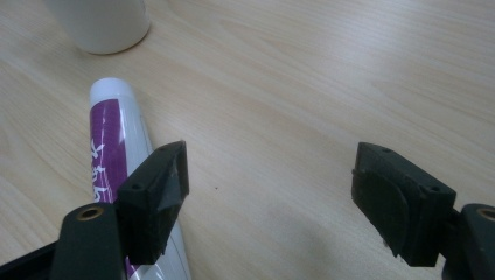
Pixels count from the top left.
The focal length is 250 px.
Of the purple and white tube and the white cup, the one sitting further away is the white cup.
